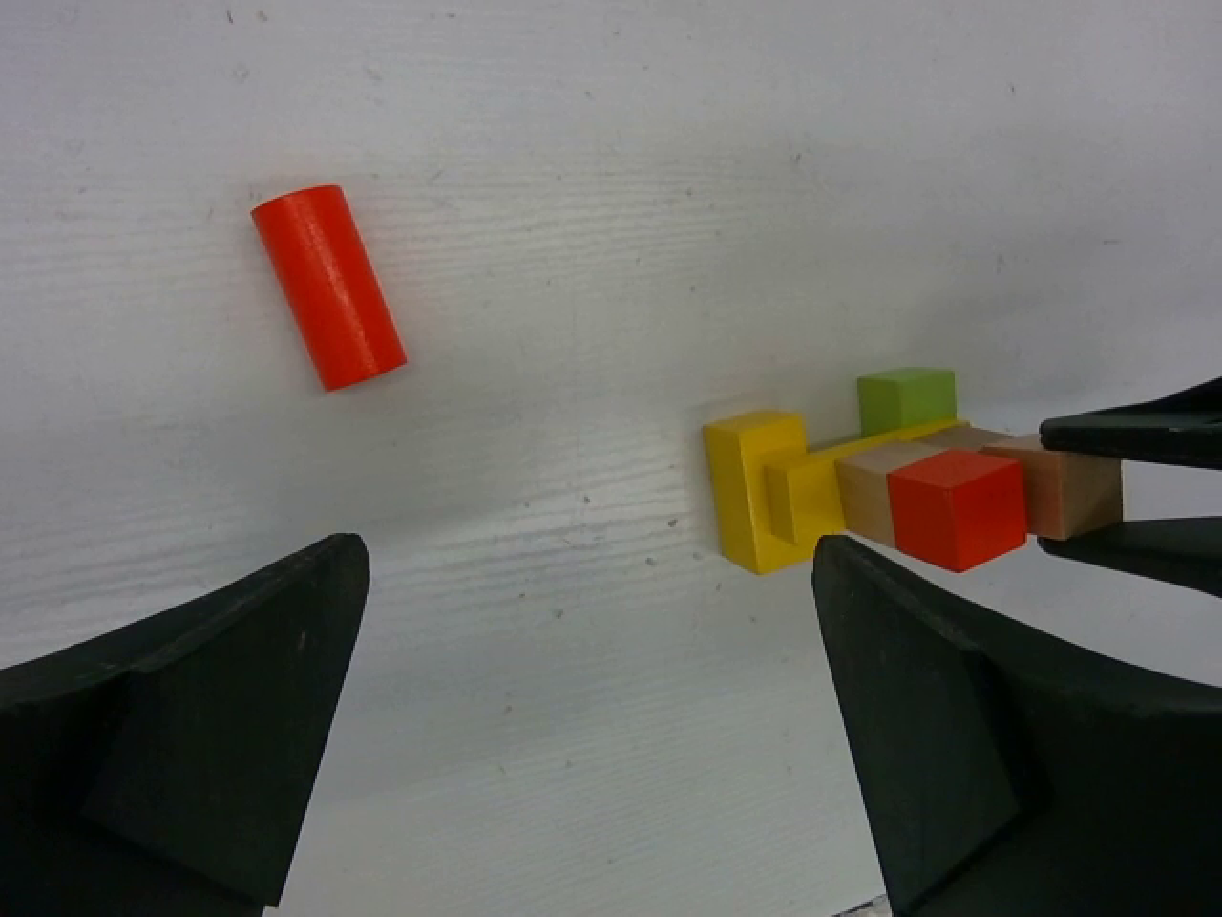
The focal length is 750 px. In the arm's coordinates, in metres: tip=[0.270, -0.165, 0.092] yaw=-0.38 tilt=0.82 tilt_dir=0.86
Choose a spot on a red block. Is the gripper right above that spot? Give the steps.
Red block: pixel (957, 501)
Going straight down, the gripper lands at: (494, 516)
Error right in the image ≈ 0.109 m
Error up in the image ≈ 0.010 m
Image right, in the arm's axes = (cos(yaw), sin(yaw)) = (cos(-0.38), sin(-0.38)) = (0.929, -0.371)
Image up, in the arm's axes = (-sin(yaw), cos(yaw)) = (0.371, 0.929)
Move = error right * image right + error up * image up = 0.109 * (0.929, -0.371) + 0.010 * (0.371, 0.929) = (0.105, -0.031) m
Goal = tip + move = (0.270, -0.165) + (0.105, -0.031) = (0.375, -0.196) m
Length of the move = sqrt(0.105^2 + (-0.031)^2) = 0.109 m
Lined up (within 0.02 m)? 0.109 >= 0.02, so no
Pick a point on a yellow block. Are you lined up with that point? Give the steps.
Yellow block: pixel (753, 438)
Going straight down, the gripper lands at: (494, 516)
Error right in the image ≈ 0.079 m
Error up in the image ≈ 0.025 m
Image right, in the arm's axes = (cos(yaw), sin(yaw)) = (cos(-0.38), sin(-0.38)) = (0.929, -0.371)
Image up, in the arm's axes = (-sin(yaw), cos(yaw)) = (0.371, 0.929)
Move = error right * image right + error up * image up = 0.079 * (0.929, -0.371) + 0.025 * (0.371, 0.929) = (0.083, -0.006) m
Goal = tip + move = (0.270, -0.165) + (0.083, -0.006) = (0.353, -0.171) m
Length of the move = sqrt(0.083^2 + (-0.006)^2) = 0.083 m
Lined up (within 0.02 m)? 0.083 >= 0.02, so no
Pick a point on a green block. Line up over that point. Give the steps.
Green block: pixel (909, 396)
Going straight down, the gripper lands at: (494, 516)
Error right in the image ≈ 0.143 m
Error up in the image ≈ 0.039 m
Image right, in the arm's axes = (cos(yaw), sin(yaw)) = (cos(-0.38), sin(-0.38)) = (0.929, -0.371)
Image up, in the arm's axes = (-sin(yaw), cos(yaw)) = (0.371, 0.929)
Move = error right * image right + error up * image up = 0.143 * (0.929, -0.371) + 0.039 * (0.371, 0.929) = (0.147, -0.017) m
Goal = tip + move = (0.270, -0.165) + (0.147, -0.017) = (0.417, -0.182) m
Length of the move = sqrt(0.147^2 + (-0.017)^2) = 0.148 m
Lined up before the move (within 0.02 m)? 0.148 >= 0.02, so no
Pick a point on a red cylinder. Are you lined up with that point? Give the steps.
Red cylinder: pixel (308, 228)
Going straight down, the gripper lands at: (494, 516)
Error right in the image ≈ -0.053 m
Error up in the image ≈ 0.081 m
Image right, in the arm's axes = (cos(yaw), sin(yaw)) = (cos(-0.38), sin(-0.38)) = (0.929, -0.371)
Image up, in the arm's axes = (-sin(yaw), cos(yaw)) = (0.371, 0.929)
Move = error right * image right + error up * image up = -0.053 * (0.929, -0.371) + 0.081 * (0.371, 0.929) = (-0.019, 0.095) m
Goal = tip + move = (0.270, -0.165) + (-0.019, 0.095) = (0.251, -0.070) m
Length of the move = sqrt((-0.019)^2 + 0.095^2) = 0.097 m
Lined up (within 0.02 m)? 0.097 >= 0.02, so no
